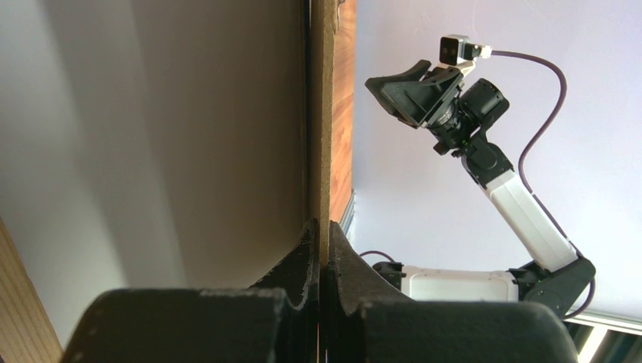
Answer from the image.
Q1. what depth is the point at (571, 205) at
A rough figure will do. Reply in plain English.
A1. Judging by eye, the point at (571, 205) is 77 centimeters from the camera.

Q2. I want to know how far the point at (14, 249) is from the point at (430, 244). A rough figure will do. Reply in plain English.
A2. The segment joining the point at (14, 249) and the point at (430, 244) has a length of 91 centimeters.

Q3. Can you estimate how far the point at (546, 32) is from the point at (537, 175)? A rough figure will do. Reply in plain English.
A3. The point at (546, 32) lies at a distance from the point at (537, 175) of about 31 centimeters.

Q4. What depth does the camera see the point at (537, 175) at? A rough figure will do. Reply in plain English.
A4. In camera coordinates, the point at (537, 175) has a depth of 75 centimeters.

